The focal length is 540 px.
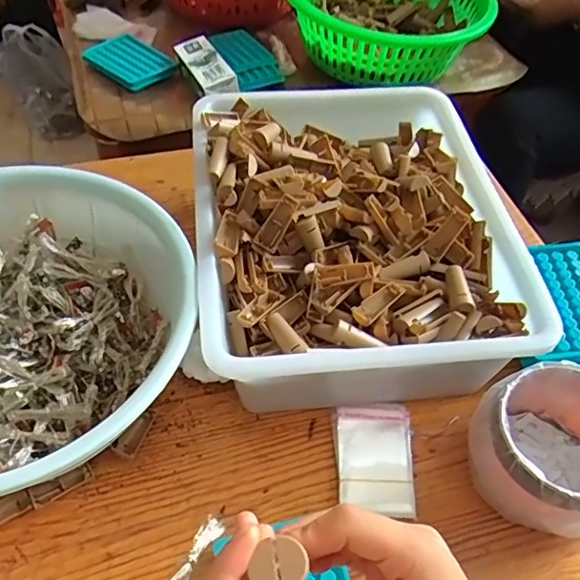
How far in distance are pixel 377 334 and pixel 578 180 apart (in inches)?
40.76

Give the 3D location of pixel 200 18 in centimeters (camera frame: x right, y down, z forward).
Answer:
(-15.2, -45.6, 98.4)

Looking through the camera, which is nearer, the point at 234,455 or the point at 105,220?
the point at 234,455

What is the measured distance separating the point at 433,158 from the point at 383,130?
13.9 cm

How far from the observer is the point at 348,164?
1.963ft

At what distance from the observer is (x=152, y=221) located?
1.670 ft

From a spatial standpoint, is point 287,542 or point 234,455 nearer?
point 287,542

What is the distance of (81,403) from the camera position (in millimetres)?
437

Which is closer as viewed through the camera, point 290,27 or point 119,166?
point 119,166

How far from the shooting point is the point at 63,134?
5.116 feet

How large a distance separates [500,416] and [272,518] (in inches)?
7.89

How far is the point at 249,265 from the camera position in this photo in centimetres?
47.7

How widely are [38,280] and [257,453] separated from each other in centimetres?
25.8

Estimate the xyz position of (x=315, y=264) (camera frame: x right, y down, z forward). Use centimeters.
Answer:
(2.2, -2.0, 48.1)

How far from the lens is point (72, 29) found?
959mm

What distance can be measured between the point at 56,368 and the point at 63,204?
7.12 inches

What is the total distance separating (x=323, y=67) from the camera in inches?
34.70

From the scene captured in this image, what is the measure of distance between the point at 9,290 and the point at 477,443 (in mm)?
439

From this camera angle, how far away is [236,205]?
0.520 m

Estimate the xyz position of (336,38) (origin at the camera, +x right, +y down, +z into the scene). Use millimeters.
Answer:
(67, -357, 830)

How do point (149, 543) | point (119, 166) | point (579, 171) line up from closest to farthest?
1. point (149, 543)
2. point (119, 166)
3. point (579, 171)

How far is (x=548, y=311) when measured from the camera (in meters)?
0.441

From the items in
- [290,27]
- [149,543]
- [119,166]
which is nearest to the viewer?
[149,543]
